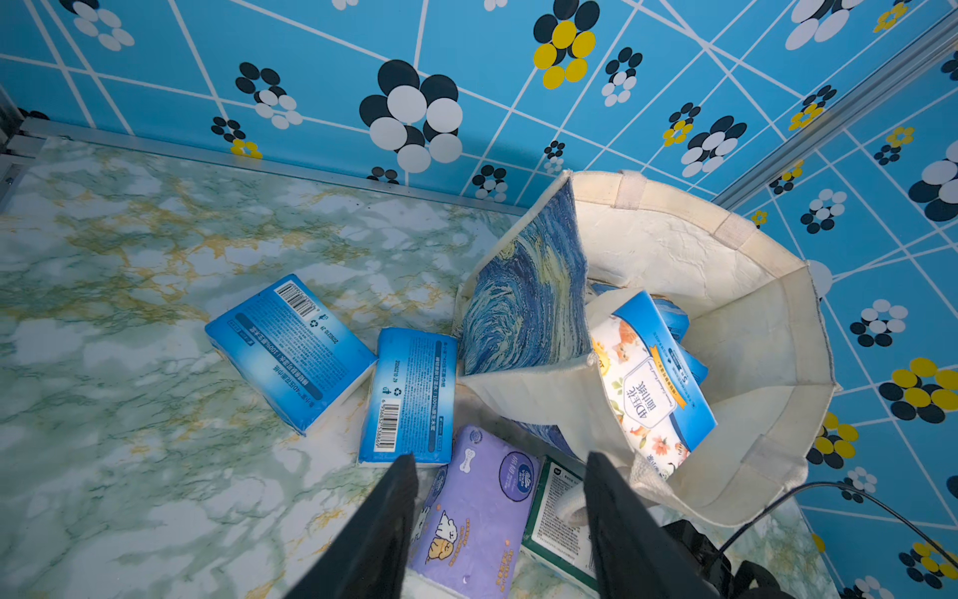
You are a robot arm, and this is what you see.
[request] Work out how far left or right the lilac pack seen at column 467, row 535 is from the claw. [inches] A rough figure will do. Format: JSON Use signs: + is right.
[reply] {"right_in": -1}
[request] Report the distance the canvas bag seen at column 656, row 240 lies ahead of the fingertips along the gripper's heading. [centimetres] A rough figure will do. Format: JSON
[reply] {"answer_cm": 30}
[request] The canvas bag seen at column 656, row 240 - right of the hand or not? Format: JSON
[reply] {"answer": true}
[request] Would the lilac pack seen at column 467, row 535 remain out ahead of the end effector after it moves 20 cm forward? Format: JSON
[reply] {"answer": false}
